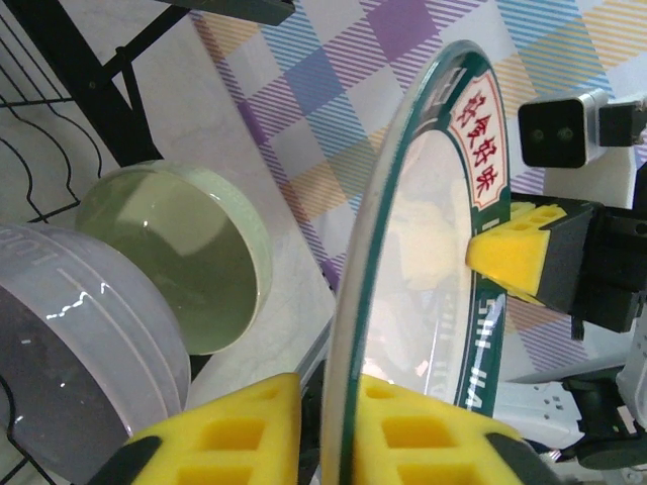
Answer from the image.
If you stretched a string from the spot at pixel (230, 390) straight to the pale green bowl at pixel (177, 257), how long would it be? Round it. Reply in plain English.
Answer:
I'd say 7 inches.
closer one? the spot at pixel (200, 274) / the spot at pixel (320, 249)
Reply in plain English.
Answer:
I'd say the spot at pixel (200, 274).
Depth check: which is nearer the camera, the spot at pixel (140, 333) or the spot at pixel (205, 343)? Reply in plain English.
Answer:
I'd say the spot at pixel (140, 333).
